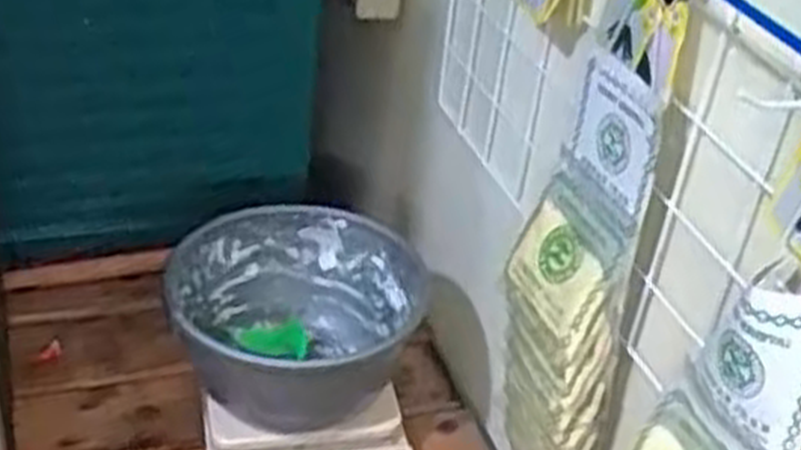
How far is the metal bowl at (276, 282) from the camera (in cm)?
89.0
